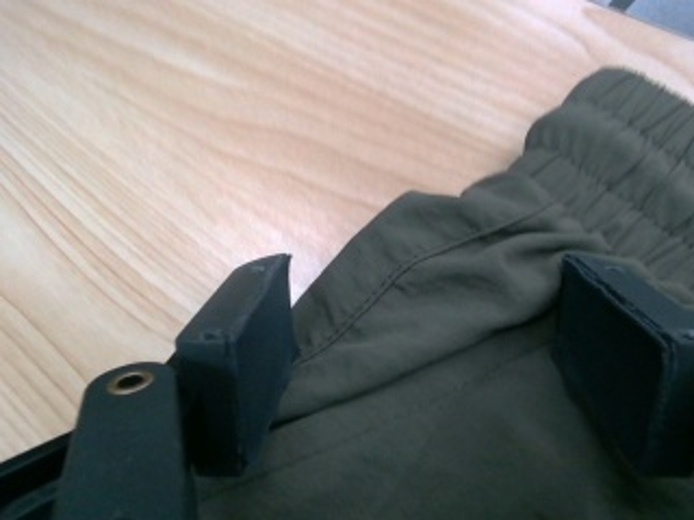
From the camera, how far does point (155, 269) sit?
0.128 m

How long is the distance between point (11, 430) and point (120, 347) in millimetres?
27

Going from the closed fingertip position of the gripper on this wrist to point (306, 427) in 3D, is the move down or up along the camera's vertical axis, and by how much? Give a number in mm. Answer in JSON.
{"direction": "down", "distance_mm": 25}

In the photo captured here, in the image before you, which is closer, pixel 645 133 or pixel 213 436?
pixel 213 436

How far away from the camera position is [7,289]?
13.0 centimetres

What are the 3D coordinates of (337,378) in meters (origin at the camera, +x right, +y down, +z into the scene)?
(-0.002, 0.023, 0.092)

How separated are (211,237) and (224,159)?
28mm

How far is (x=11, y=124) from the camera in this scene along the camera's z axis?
163mm

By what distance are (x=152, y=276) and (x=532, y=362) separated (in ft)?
0.313

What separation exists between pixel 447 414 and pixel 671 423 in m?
0.037

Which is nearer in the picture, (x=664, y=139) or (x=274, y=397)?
(x=274, y=397)

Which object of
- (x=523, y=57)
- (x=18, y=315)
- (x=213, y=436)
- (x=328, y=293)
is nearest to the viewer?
(x=213, y=436)

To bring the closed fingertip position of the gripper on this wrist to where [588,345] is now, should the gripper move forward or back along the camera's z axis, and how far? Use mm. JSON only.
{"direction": "back", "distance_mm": 31}

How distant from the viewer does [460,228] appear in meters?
0.110

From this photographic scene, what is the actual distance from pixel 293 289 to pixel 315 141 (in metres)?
0.062

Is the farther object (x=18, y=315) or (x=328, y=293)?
(x=18, y=315)

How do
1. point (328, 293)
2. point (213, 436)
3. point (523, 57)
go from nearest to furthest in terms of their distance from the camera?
1. point (213, 436)
2. point (328, 293)
3. point (523, 57)

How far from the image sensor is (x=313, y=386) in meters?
0.091

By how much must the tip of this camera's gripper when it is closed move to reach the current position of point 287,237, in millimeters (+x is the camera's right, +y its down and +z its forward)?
(-34, -13, 18)

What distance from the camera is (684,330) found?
6.3cm

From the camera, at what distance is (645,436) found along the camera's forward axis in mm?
66

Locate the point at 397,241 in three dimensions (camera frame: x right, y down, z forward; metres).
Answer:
(0.012, -0.004, 0.108)

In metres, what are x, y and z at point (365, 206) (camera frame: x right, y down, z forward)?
(0.005, -0.014, 0.127)

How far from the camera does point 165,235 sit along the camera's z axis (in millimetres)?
133

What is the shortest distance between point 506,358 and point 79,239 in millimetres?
117

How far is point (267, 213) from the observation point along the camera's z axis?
0.134 meters

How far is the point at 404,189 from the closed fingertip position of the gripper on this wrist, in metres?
0.032
